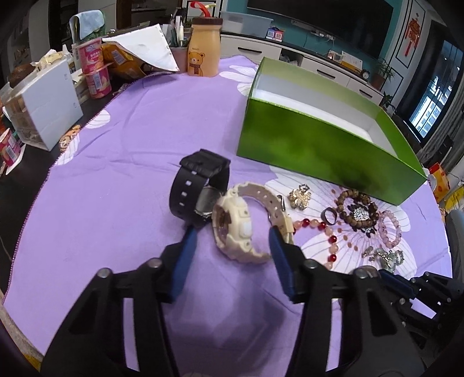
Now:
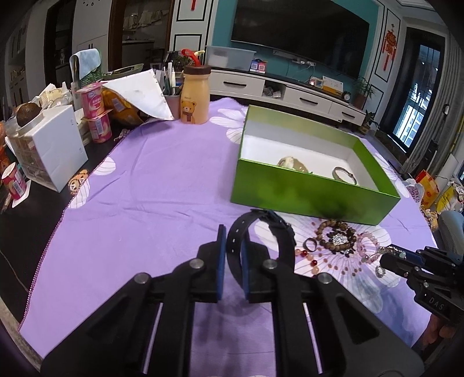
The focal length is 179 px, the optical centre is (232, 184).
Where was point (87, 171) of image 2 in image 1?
[80, 126]
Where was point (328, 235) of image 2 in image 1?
[349, 207]
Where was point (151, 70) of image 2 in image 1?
[157, 25]
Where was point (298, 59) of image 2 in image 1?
[317, 31]
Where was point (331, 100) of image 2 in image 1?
[350, 76]
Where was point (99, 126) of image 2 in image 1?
[97, 81]
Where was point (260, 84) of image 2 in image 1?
[276, 51]
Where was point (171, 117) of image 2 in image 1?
[176, 69]
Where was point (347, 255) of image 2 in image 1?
[368, 235]
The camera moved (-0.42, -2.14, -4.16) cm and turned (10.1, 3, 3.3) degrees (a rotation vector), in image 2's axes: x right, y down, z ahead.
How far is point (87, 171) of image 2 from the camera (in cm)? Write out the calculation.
Same point in image 1: (80, 126)
Lens distortion: too large to triangulate
Estimated depth ≈ 23.9 cm
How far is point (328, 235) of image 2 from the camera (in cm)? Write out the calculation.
Same point in image 1: (349, 207)
Lens distortion: too large to triangulate
Estimated depth ≈ 21.9 cm
